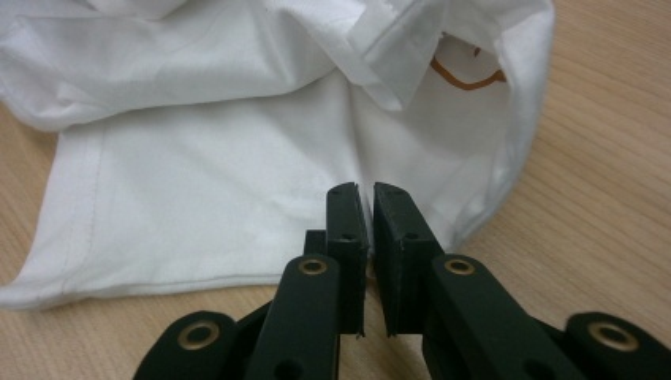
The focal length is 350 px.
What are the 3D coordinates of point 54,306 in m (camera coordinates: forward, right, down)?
(0.108, -0.089, 0.037)

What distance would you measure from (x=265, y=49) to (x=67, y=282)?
0.094 meters

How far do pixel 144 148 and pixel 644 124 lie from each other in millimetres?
185

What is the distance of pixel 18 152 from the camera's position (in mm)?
142

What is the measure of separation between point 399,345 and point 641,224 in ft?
0.292

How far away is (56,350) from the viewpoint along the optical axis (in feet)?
0.342

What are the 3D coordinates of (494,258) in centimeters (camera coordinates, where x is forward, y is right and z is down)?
(10.9, 5.1, 2.2)

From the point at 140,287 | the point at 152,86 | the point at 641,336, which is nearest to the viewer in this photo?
the point at 641,336

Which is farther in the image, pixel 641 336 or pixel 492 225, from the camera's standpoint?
pixel 492 225

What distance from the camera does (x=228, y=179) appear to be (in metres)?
0.111

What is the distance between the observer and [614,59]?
0.476 ft

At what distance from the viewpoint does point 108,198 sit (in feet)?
0.359

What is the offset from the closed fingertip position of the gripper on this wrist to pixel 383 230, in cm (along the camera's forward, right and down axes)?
(-3.0, 0.3, 0.3)

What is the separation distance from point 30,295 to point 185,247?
56mm

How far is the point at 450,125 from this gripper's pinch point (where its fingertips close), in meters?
0.040

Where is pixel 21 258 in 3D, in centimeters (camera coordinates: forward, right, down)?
(10.5, -9.7, 2.1)

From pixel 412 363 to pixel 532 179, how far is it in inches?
2.97

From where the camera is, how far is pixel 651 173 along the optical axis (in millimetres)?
119

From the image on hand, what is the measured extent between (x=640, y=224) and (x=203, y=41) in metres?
0.163

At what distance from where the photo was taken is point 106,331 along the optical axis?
10.5 cm

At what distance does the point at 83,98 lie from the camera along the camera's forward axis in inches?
4.83

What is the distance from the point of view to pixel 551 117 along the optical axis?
133 millimetres

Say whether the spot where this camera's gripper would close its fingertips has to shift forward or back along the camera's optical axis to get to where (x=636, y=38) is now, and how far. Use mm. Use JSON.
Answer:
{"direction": "forward", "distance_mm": 37}

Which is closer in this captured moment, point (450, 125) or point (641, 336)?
point (641, 336)

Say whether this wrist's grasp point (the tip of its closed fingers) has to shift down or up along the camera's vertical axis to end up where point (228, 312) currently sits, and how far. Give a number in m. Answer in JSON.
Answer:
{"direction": "down", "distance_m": 0.025}

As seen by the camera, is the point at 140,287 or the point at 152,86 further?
the point at 152,86

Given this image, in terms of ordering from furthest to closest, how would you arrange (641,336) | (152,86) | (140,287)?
(152,86) > (140,287) > (641,336)
